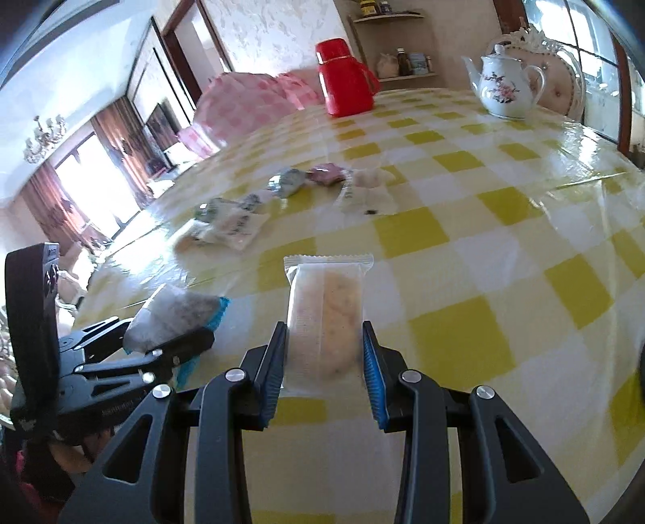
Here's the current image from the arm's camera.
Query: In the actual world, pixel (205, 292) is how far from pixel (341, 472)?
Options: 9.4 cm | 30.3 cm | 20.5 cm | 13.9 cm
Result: 20.5 cm
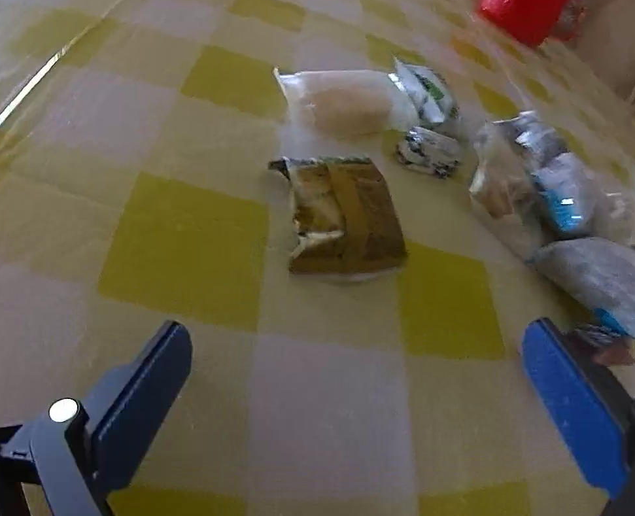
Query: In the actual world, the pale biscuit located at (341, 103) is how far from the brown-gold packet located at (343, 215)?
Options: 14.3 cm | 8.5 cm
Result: 8.5 cm
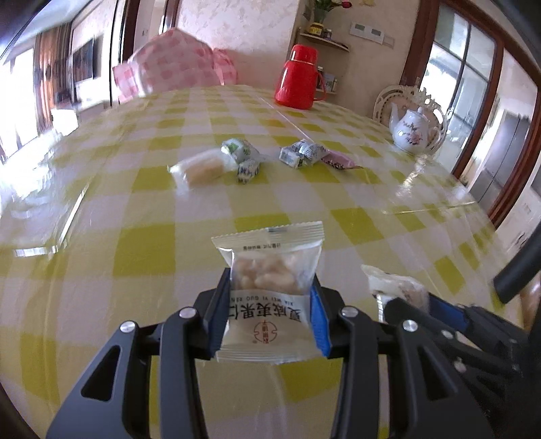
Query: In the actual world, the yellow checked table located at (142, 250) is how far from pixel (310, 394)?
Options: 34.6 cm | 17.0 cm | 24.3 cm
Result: 17.0 cm
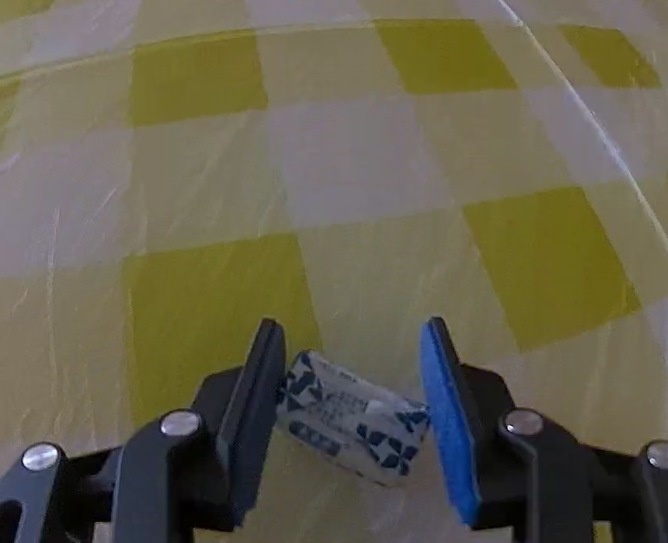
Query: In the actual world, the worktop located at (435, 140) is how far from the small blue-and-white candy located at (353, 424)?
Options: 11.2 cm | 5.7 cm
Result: 11.2 cm
